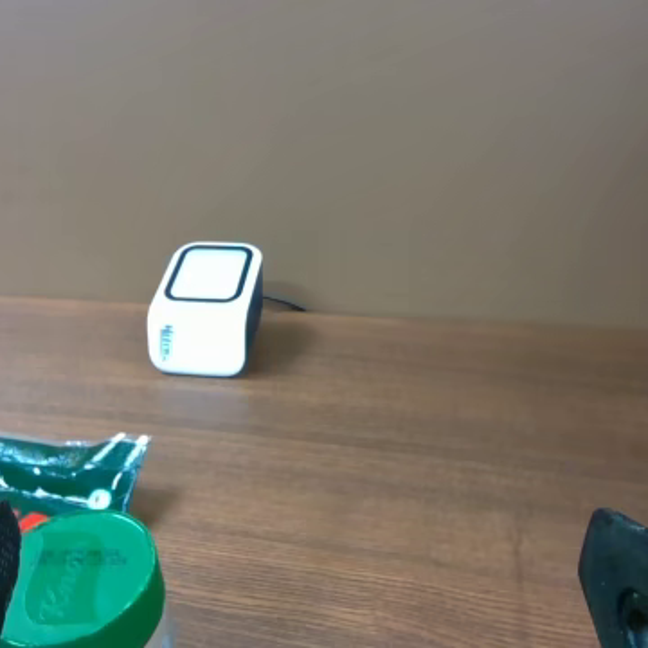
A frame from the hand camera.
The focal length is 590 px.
Would a stick that only spans the distance from the camera to the green lid at pixel (87, 602) be long enough to touch the packet at pixel (76, 476) from the camera? No.
Would a leftward sideways sweep of the gripper, in the camera's view, be the direction that could clip the green lid at pixel (87, 602)? Yes.
If the packet at pixel (76, 476) were dragged vertically to the bottom of the photo, would the bottom-left quarter contain it? Yes.
